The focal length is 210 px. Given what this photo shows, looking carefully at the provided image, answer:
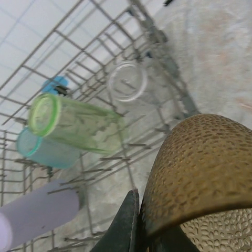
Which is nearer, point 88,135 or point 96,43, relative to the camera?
point 88,135

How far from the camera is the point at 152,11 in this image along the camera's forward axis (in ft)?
1.610

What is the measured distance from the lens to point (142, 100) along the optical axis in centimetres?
28.4

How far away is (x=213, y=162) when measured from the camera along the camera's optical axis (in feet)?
0.227

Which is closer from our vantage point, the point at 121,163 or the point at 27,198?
the point at 27,198

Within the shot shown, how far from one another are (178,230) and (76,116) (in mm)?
252

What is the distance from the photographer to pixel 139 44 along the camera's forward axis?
48.1cm

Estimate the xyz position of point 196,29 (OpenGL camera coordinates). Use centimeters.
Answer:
(13.8, 18.8, -38.7)

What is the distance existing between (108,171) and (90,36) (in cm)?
33.0

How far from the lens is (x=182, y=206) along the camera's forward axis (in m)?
0.061

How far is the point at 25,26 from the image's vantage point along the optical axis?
45.7cm

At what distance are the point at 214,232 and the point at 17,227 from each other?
0.295m

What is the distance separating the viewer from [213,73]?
339 mm

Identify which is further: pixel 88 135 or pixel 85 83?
pixel 85 83

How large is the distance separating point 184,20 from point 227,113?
229 mm

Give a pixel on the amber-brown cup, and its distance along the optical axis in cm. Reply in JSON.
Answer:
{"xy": [222, 173], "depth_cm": 6.3}

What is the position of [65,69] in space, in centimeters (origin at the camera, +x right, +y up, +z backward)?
(-16.5, 15.3, -57.4)

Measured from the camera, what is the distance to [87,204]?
0.428m
